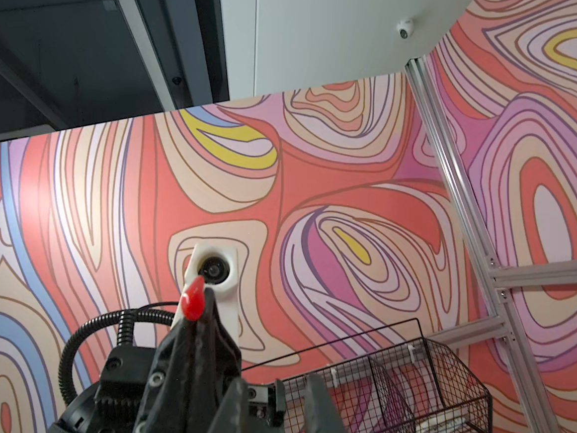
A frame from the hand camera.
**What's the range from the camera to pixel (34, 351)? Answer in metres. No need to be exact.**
0.58 m.

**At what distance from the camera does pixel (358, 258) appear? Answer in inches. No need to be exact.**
27 in.

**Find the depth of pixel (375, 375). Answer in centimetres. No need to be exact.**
64 cm.

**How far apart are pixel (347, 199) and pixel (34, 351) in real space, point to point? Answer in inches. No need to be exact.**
25 in.

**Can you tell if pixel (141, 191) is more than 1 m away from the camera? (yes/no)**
No.

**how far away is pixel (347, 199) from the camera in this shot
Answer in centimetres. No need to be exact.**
71 cm.

